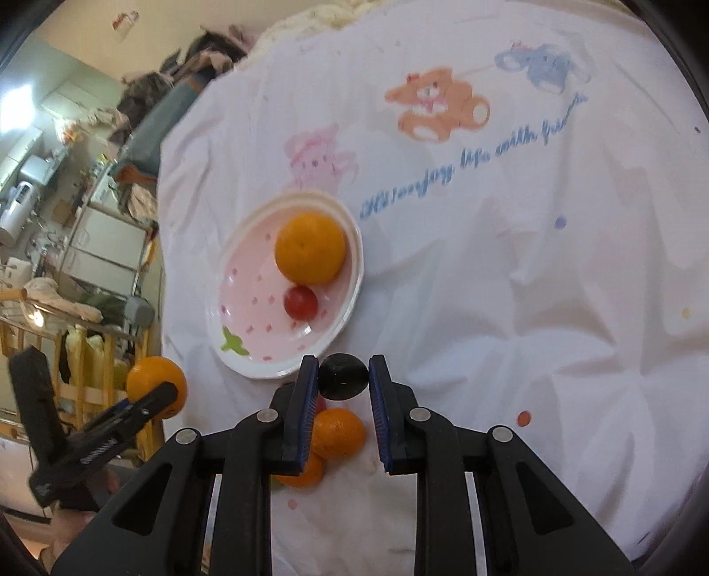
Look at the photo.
Prompt: Estimate depth: the small black round fruit located at (343, 376). Roughly is fine.
Response: 12 cm or so.

Prompt: Give an estimate of the distance between point (320, 477) and the small black round fruit located at (343, 376). Roughly is fine.
Response: Close to 13 cm.

Prompt: Does the gap between the lens and point (320, 477) exceed 7 cm?
Response: Yes

Prompt: Does point (174, 204) or point (563, 336) sit farther from the camera?
Response: Probably point (174, 204).

Prompt: distance camera point (277, 65)
Roughly is fine.
Response: Estimated at 45 cm.

Prompt: nearer the camera? point (315, 450) or point (433, 130)
Response: The nearer one is point (315, 450).

Prompt: Please report the distance between the lens and point (172, 311). Roughly is fine.
Response: Estimated at 34 cm.

